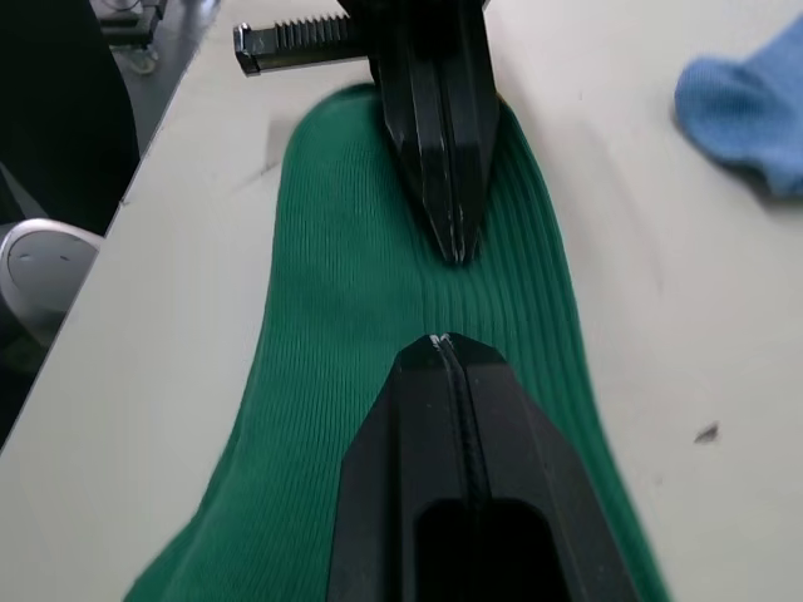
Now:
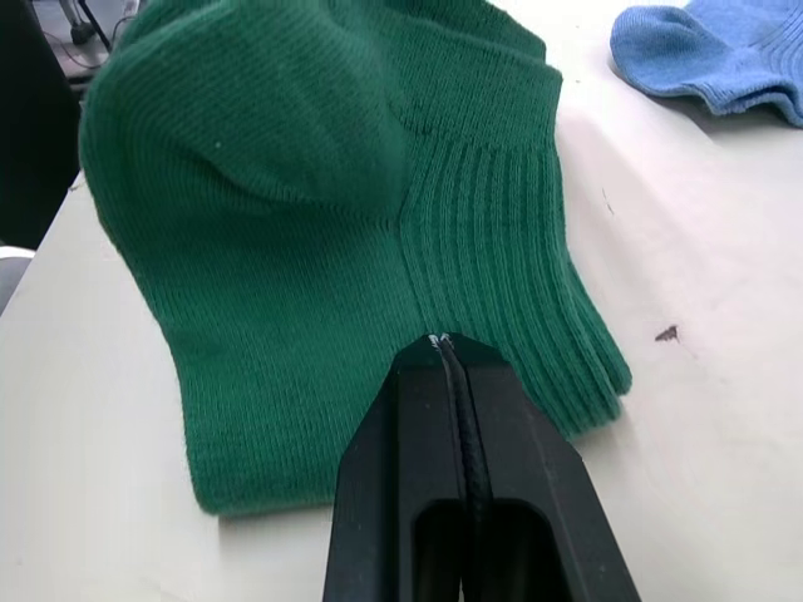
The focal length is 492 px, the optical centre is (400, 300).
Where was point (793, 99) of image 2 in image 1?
out of view
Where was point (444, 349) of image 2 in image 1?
on the gripper
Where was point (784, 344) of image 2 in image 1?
out of view
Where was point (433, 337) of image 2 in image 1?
on the gripper
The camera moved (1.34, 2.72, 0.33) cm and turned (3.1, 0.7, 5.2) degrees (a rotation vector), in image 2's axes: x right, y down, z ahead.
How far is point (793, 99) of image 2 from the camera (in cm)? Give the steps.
Match in image 1: out of view, so can't triangulate
Estimated depth ~ 15.5 cm
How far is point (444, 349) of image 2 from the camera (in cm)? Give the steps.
Match in image 1: it moves with the camera, so can't triangulate
Estimated depth ~ 8.9 cm
